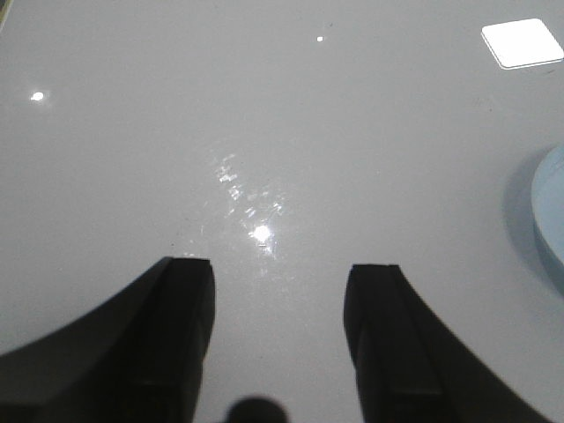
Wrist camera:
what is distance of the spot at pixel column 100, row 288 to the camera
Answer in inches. 15.3 inches
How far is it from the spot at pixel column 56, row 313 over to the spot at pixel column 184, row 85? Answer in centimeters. 29.3 centimeters
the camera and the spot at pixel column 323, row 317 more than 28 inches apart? no
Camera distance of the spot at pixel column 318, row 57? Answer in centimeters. 53.5 centimeters
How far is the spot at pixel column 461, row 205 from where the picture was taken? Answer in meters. 0.393 meters
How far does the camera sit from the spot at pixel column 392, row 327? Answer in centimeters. 8.9 centimeters
